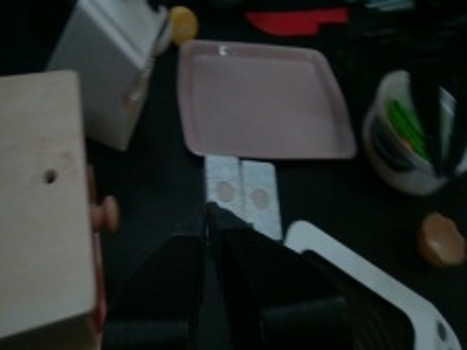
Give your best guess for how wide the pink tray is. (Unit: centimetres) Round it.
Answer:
17 cm
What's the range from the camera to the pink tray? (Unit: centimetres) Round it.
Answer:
47 cm
